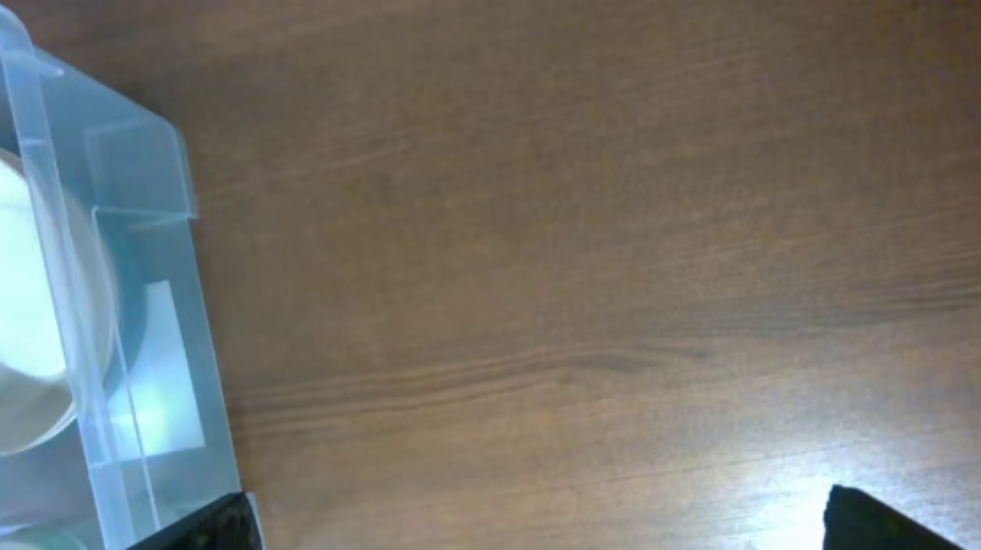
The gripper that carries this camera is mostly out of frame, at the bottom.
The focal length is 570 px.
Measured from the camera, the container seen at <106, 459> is 285 millimetres away.
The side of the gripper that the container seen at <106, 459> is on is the left.
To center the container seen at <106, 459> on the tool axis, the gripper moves 212 millimetres to the left and 113 millimetres down.
